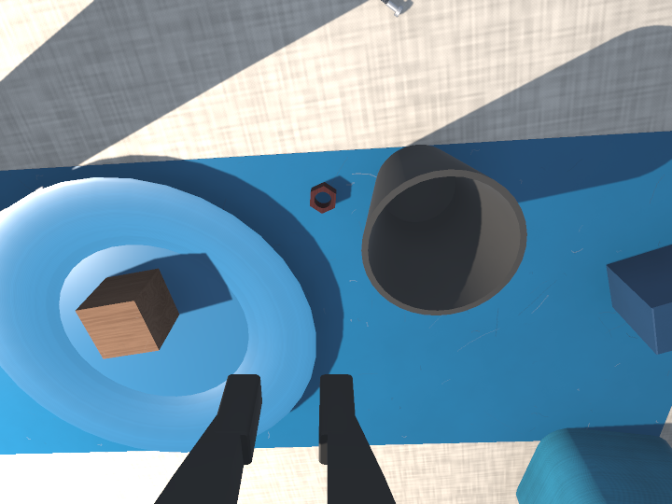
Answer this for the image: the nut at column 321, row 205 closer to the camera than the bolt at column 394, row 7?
No.
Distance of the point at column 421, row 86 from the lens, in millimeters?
Maybe 251 millimeters.
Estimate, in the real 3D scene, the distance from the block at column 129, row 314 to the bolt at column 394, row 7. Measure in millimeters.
About 235 millimeters, straight-line.
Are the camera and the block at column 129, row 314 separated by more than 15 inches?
No.
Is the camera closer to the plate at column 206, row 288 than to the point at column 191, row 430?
Yes.
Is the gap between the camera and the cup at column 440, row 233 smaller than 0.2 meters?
No.
